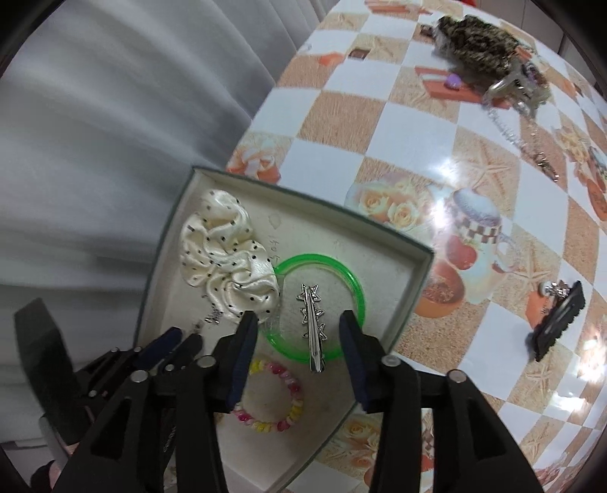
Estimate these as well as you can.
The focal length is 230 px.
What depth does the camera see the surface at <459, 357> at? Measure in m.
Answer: 0.127 m from the camera.
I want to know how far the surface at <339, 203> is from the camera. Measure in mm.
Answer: 173 mm from the camera.
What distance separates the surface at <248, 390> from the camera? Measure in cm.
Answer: Around 17.6 cm.
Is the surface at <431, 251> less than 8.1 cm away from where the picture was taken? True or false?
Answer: false
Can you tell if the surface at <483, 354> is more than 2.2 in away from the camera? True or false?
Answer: true
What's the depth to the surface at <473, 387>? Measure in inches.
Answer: About 2.2 in.
